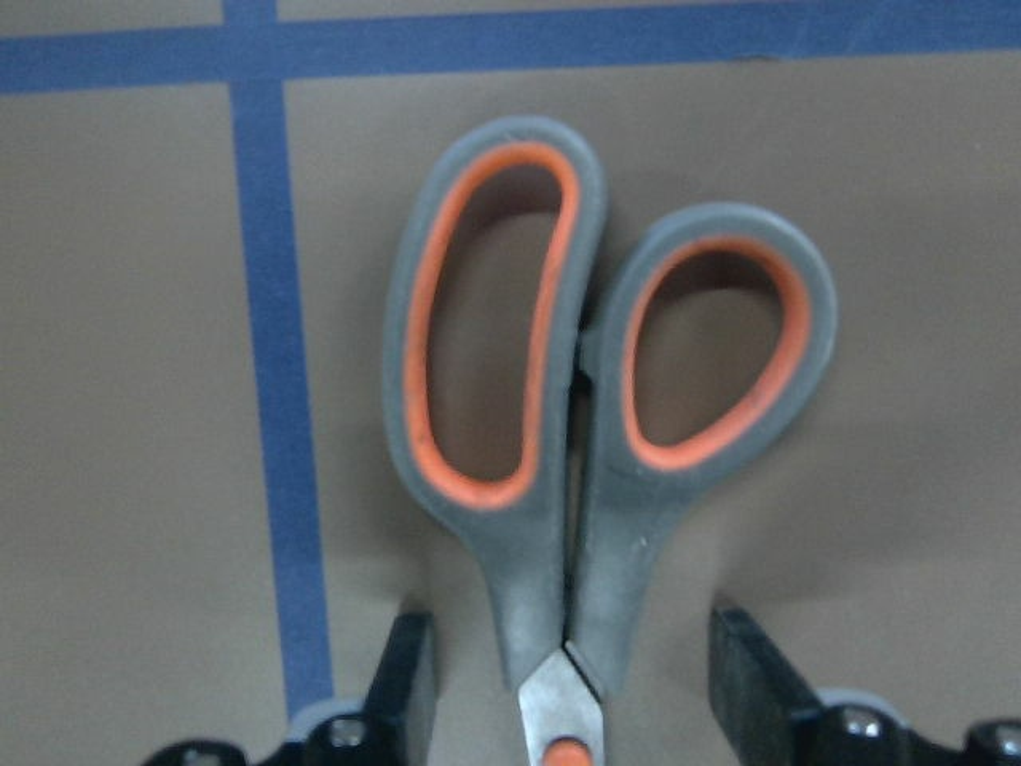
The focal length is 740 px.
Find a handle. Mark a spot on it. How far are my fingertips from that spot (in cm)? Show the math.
Where the fingertips would meet: pixel (568, 652), depth ≈ 16.0 cm
Handle: pixel (508, 519), depth ≈ 13.4 cm
Ahead = object depth − fingertip depth = 13.4 − 16.0 = -2.6 cm
Right of the fingertips ≈ -1.3 cm
Down from the fingertips ≈ -3.4 cm
Straight-line distance = √(ahead² + right² + down²) = √((-2.6)² + (-1.3)² + (-3.4)²) = 4.5 cm
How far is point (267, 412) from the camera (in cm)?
14.5
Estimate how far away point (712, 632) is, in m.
0.151
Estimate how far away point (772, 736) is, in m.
0.116
